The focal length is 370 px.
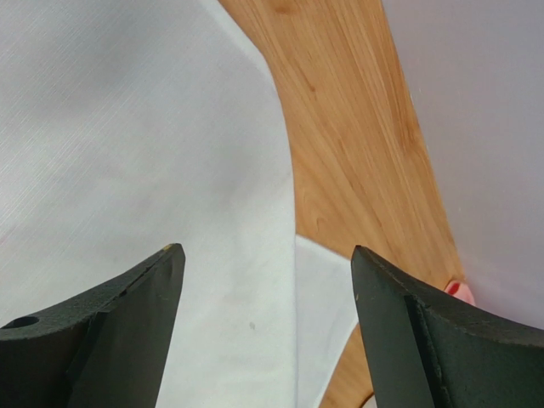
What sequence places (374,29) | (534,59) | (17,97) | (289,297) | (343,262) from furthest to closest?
(343,262)
(289,297)
(374,29)
(534,59)
(17,97)

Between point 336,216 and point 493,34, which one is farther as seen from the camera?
point 336,216

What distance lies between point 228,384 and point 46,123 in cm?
25.6

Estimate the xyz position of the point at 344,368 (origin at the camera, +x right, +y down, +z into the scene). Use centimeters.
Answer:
(8.6, 19.4, 42.9)

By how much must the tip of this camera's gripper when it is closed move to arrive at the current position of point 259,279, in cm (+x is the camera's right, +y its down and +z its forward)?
(-0.9, 4.4, 15.9)

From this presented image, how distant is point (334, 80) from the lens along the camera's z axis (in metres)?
0.29

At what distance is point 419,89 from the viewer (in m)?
0.33

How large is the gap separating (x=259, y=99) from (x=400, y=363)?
0.678 feet

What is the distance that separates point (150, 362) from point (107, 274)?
0.14 m

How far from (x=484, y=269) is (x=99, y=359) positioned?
0.52 metres

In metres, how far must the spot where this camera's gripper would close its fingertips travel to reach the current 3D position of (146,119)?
0.12

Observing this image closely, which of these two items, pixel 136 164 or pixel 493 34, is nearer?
pixel 136 164

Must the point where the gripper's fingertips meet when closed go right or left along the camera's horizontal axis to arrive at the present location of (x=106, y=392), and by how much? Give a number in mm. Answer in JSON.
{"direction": "left", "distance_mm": 33}

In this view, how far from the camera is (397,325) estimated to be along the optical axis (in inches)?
3.69

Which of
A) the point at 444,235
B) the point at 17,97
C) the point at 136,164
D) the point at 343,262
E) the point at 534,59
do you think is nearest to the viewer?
the point at 17,97

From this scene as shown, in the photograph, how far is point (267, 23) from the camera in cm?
24.5

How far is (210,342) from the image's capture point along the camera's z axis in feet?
0.98

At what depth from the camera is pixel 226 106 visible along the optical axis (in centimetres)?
24.6

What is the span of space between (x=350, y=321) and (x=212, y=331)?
17.9cm

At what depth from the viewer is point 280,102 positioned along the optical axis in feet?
0.88

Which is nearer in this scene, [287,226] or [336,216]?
[287,226]

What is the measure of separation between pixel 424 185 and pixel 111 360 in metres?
0.39

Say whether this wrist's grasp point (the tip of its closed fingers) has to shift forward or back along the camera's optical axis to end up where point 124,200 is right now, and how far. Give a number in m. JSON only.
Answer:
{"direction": "forward", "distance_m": 0.076}

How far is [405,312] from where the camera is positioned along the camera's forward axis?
0.09 metres

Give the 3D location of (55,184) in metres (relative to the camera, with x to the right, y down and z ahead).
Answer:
(-0.119, -0.010, 0.200)

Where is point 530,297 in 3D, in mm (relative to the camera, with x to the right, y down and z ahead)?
(327, 119, 459)

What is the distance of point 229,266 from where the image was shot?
0.29m
